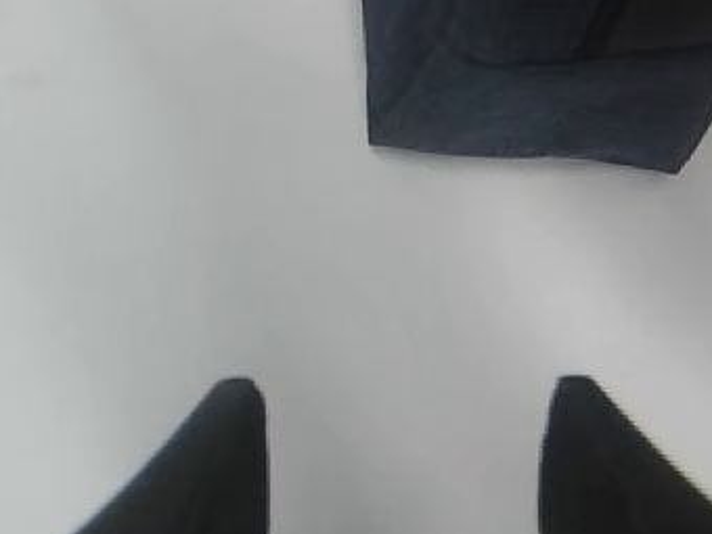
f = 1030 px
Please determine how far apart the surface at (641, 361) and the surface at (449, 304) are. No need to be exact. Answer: Just about 0.07 metres.
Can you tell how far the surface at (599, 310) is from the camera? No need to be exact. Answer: It's 0.38 metres away.
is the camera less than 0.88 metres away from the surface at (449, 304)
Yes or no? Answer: yes
